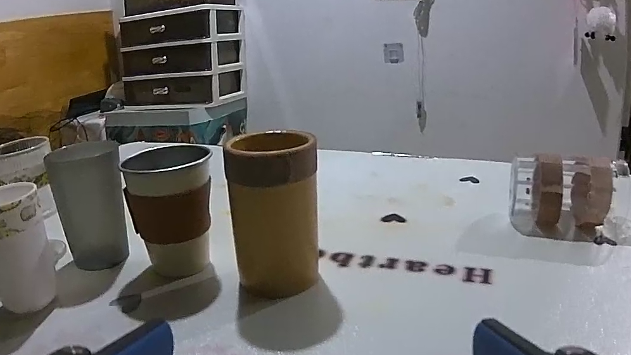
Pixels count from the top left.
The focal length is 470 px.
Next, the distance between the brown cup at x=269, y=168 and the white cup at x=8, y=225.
0.213 metres

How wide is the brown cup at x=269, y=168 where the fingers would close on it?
0.066 metres

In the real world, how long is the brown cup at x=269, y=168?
0.136 metres

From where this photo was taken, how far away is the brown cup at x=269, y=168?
0.334 metres

